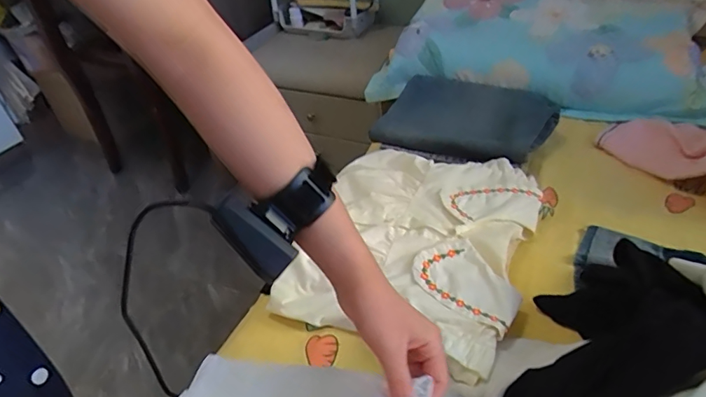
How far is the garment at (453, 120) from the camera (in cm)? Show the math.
Opposite edges: (388, 109), (549, 135)
True size ≈ 28.8 cm
Size in pixels = √((549 - 388)² + (135 - 109)²) = 163 px
Focal length ≈ 480 px
Depth = focal length × true size / size in pixels = 480 × 28.8 / 163 = 84.8 cm
